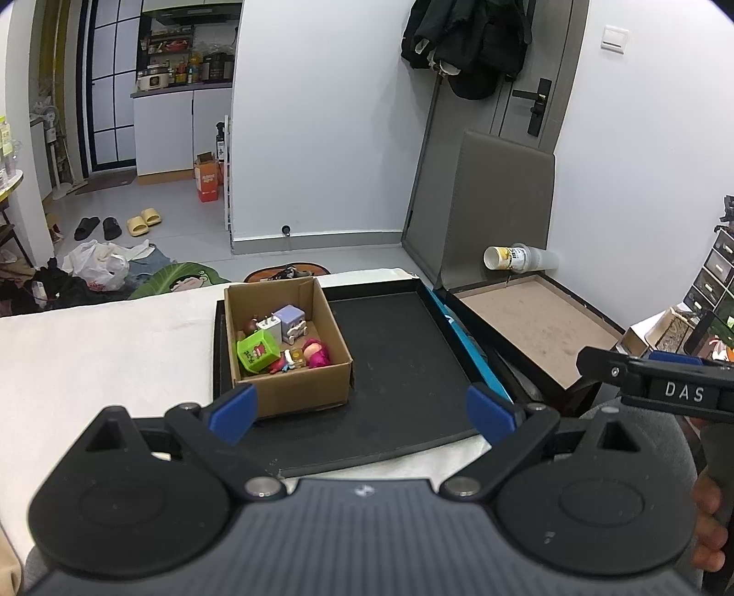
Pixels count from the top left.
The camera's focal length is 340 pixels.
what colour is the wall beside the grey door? The wall is white.
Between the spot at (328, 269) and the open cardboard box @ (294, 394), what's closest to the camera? the open cardboard box @ (294, 394)
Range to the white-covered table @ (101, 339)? ~51.4 cm
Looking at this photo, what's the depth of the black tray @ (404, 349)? ~62.4 cm
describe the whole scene An open cardboard box holding small colourful items sits on a black tray-like surface, with the black and blue gripper in the foreground. Behind it are clothes and bags on the floor, some footwear and a kitchen area. On the right there's a grey door with dark clothing hanging on it, and a hand holding a part marked DAS.
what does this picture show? A gripper's view of an open box of small colourful objects on a black surface in a cluttered home-like room.
